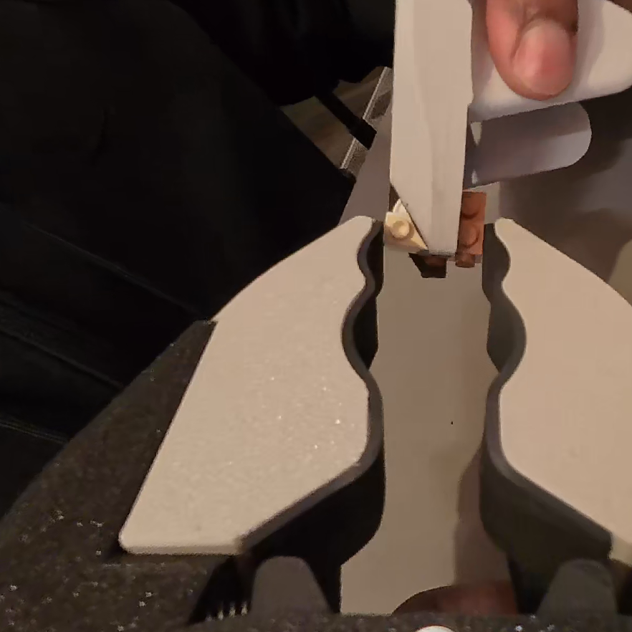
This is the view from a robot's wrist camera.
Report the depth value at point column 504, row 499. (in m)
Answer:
Approx. 0.07 metres.
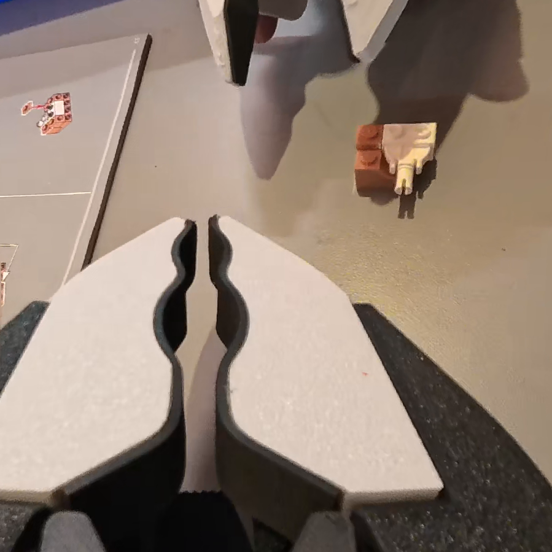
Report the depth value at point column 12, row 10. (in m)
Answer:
Approx. 0.28 metres.
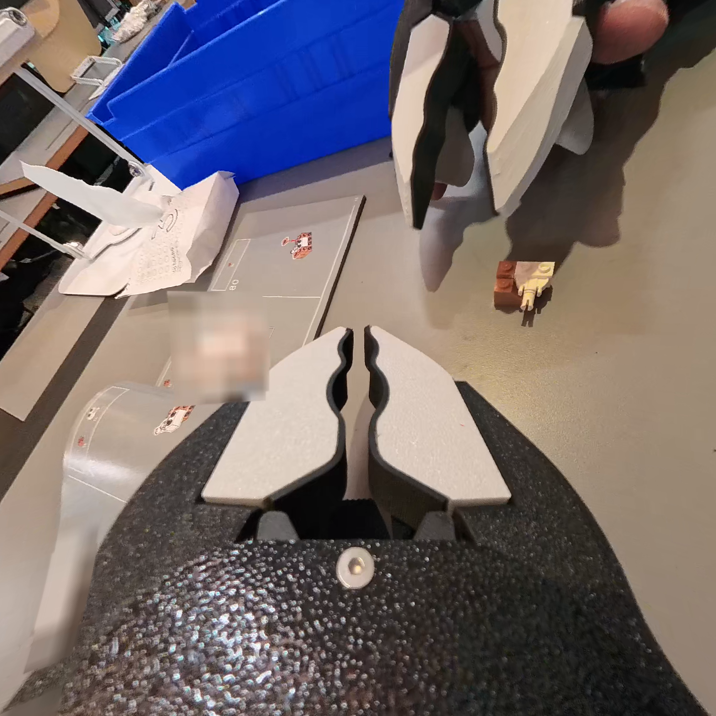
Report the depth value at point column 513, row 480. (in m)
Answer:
Approx. 0.07 metres.
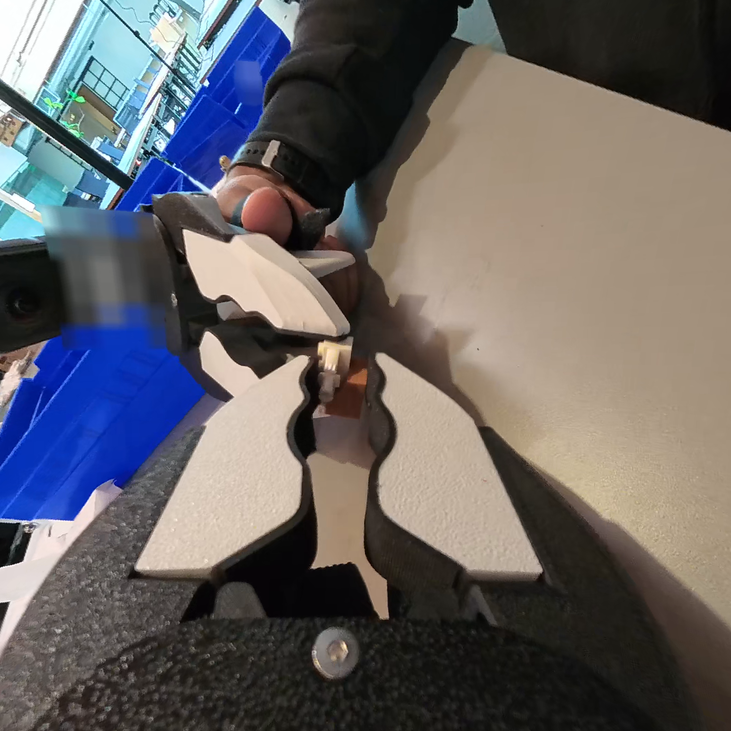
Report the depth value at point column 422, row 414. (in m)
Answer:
Approx. 0.10 metres.
